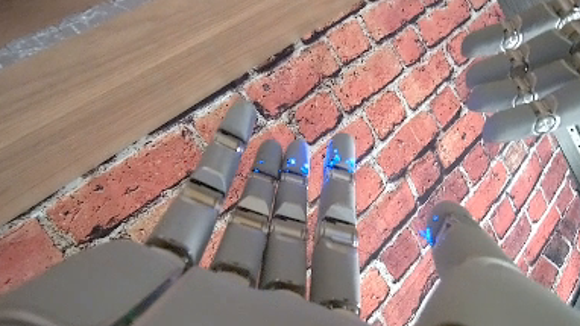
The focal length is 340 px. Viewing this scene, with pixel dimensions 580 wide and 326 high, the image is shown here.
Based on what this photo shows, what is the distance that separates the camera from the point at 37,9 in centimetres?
19.1

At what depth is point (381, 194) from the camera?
59.4cm

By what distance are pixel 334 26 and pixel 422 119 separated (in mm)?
237

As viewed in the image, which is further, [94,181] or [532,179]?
[532,179]

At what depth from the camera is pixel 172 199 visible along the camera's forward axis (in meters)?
0.46

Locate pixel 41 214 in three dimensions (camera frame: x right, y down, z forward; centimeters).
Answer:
(-27.9, 5.7, 40.4)

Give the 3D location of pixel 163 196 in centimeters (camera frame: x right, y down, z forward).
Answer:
(-16.3, 4.3, 45.4)

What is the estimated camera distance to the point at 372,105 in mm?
628

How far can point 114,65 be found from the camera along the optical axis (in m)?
0.28

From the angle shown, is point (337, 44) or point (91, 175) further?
point (337, 44)

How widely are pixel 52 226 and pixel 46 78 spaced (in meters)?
0.23

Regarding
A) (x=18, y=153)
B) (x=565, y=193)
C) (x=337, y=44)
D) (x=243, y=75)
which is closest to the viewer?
(x=18, y=153)

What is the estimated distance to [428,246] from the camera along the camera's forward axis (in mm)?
614

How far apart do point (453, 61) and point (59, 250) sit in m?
0.77

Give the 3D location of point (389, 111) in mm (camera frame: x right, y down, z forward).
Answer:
(191, -87, 642)

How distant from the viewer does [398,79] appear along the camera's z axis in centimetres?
66.9

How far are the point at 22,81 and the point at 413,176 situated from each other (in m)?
0.57

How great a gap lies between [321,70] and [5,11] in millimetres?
467

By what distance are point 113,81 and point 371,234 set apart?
42.9 cm

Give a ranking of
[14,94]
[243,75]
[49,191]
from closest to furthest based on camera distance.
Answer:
[14,94] < [49,191] < [243,75]

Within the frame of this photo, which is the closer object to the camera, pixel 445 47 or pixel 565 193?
pixel 445 47

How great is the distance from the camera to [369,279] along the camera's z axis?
54.6 centimetres

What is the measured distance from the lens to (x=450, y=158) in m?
0.68
